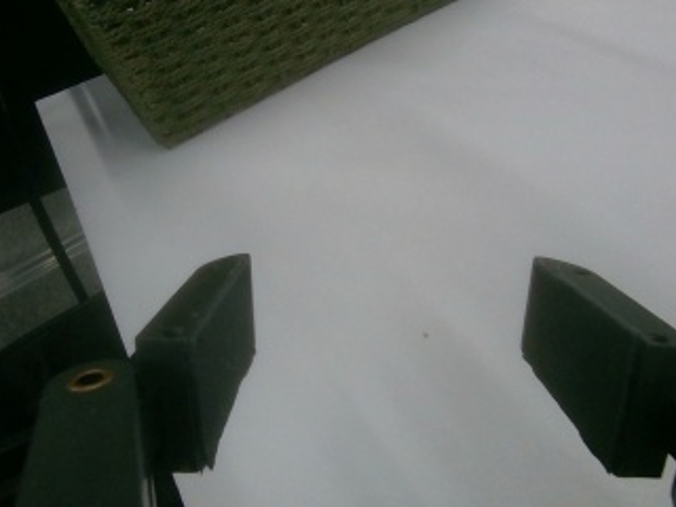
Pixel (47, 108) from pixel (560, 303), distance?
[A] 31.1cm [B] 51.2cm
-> B
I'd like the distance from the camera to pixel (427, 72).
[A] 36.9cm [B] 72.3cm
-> A
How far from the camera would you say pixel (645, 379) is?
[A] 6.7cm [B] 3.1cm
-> A
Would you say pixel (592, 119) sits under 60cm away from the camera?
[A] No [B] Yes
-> B
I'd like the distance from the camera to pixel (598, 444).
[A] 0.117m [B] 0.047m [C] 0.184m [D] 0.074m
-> D
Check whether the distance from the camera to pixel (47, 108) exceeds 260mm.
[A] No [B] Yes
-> B
